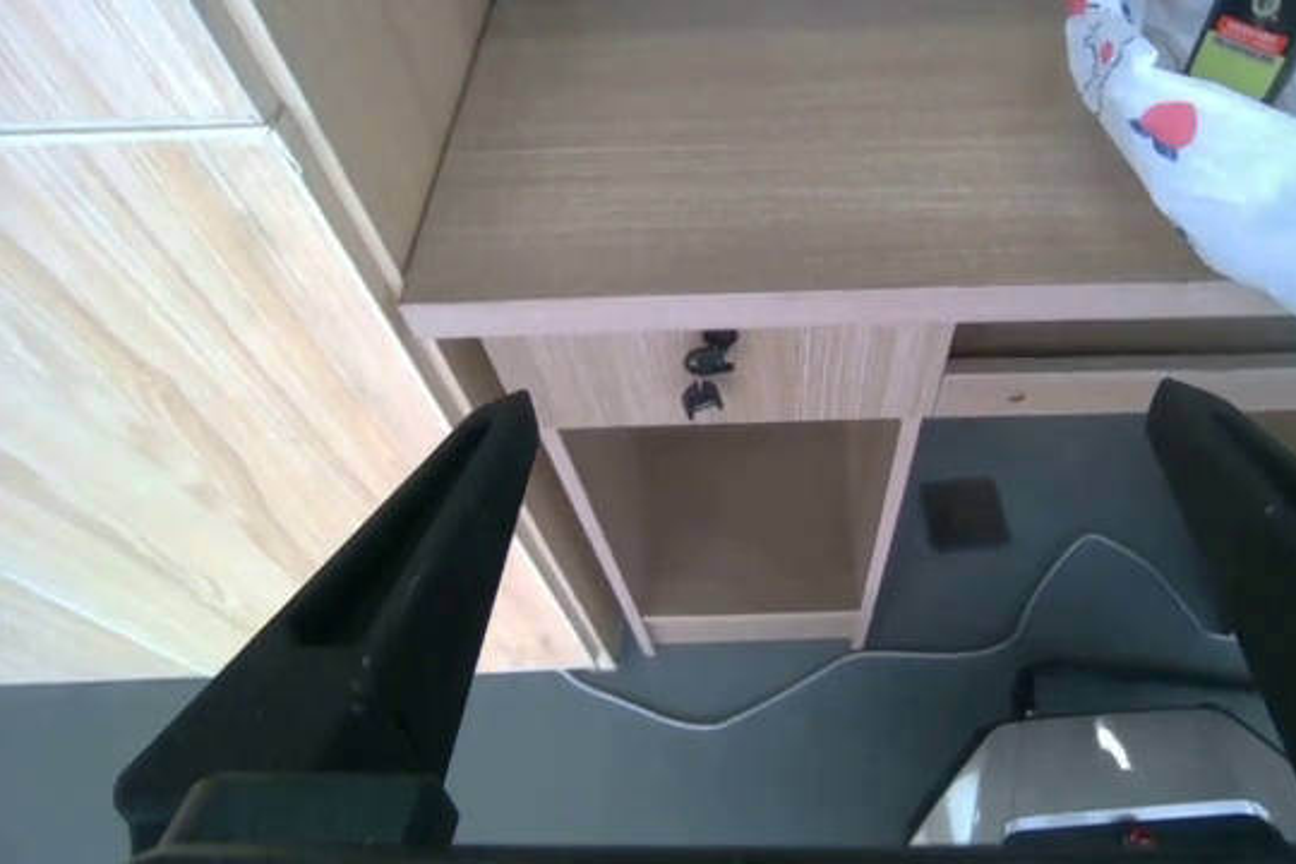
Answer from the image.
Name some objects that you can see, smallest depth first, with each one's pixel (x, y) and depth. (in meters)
- wooden cabinet: [824, 373], 0.520 m
- wooden cabinet: [738, 531], 1.016 m

